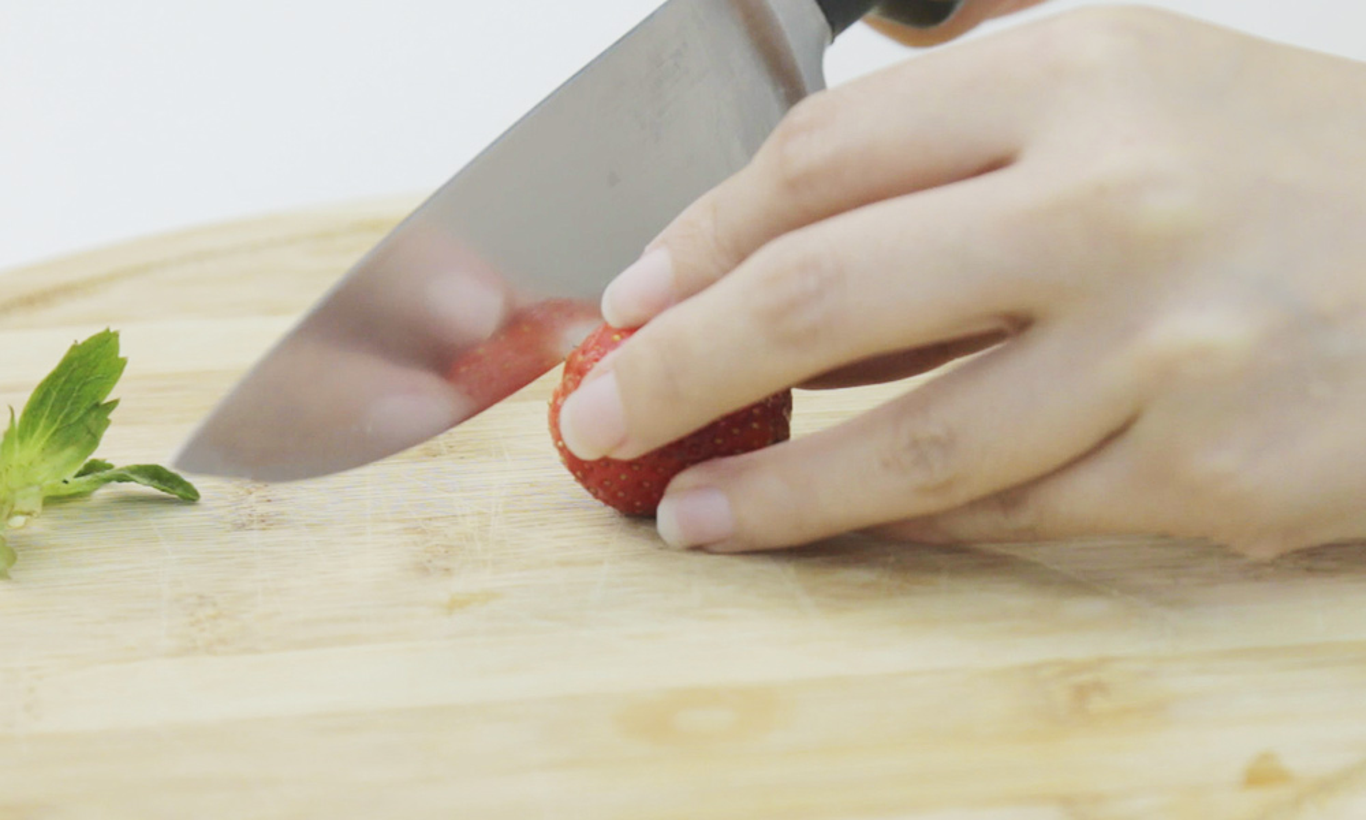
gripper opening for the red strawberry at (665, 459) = 3.3 centimetres
